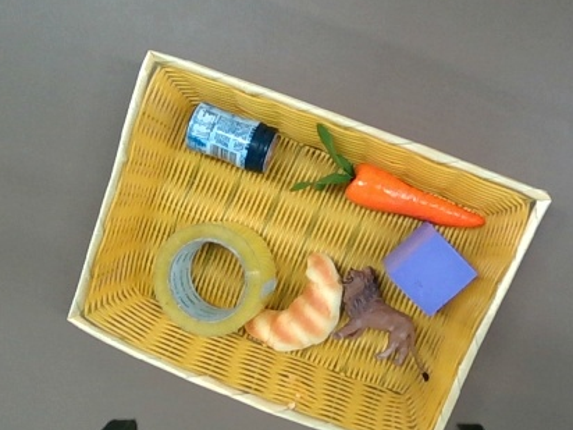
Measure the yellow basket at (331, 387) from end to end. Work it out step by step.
True size ≈ 38.3 cm
Edges: (107, 191), (486, 331)
Apparent size = √((486 − 107)² + (331 − 191)²) = 404 px
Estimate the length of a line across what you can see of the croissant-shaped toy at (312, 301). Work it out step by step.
True size ≈ 10.1 cm
Edges: (271, 347), (338, 274)
Apparent size = √((338 − 271)² + (347 − 274)²) = 99 px
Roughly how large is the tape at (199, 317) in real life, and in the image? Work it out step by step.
True size ≈ 11.8 cm
Edges: (155, 279), (276, 279)
Apparent size = 276 − 155 = 121 px
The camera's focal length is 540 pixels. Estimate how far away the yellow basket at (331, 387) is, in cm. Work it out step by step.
Depth = focal length × true size ÷ apparent size = 540 × 38.3 ÷ 404 = 51.2 cm
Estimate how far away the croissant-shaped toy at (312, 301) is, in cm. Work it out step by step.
Depth = focal length × true size ÷ apparent size = 540 × 10.1 ÷ 99 = 55.1 cm
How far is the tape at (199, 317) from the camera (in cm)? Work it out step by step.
Depth = focal length × true size ÷ apparent size = 540 × 11.8 ÷ 121 = 52.7 cm
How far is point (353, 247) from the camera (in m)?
0.565
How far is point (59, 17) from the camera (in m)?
0.545
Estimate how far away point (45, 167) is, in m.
0.570
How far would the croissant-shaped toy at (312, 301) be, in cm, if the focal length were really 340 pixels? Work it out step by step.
Depth = focal length × true size ÷ apparent size = 340 × 10.1 ÷ 99 = 34.7 cm
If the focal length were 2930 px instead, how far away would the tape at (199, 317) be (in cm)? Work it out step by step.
Depth = focal length × true size ÷ apparent size = 2930 × 11.8 ÷ 121 = 285.7 cm
